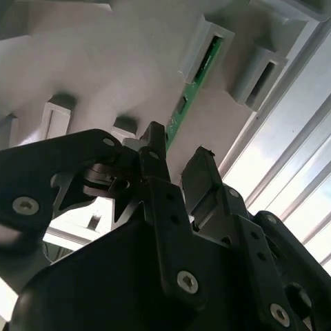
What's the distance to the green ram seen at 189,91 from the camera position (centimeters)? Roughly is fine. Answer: approximately 18 centimeters
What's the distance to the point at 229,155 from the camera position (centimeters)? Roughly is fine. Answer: approximately 22 centimeters
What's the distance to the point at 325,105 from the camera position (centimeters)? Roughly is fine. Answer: approximately 20 centimeters
